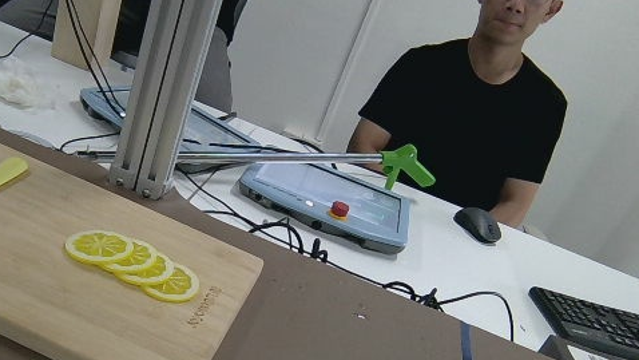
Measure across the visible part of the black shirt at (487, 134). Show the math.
True span ≈ 46.4 cm
Endpoints: (406, 53), (534, 181)
Span in pixels = √((534 − 406)² + (181 − 53)²) = 181 px
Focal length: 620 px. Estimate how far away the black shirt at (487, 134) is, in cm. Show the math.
Depth = focal length × true span ÷ span in pixels = 620 × 46.4 ÷ 181 = 158.9 cm
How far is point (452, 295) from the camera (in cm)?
98.4
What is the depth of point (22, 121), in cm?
101.6
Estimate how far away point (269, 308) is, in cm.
60.4
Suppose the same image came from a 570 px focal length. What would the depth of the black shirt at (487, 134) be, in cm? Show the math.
Depth = focal length × true span ÷ span in pixels = 570 × 46.4 ÷ 181 = 146.1 cm
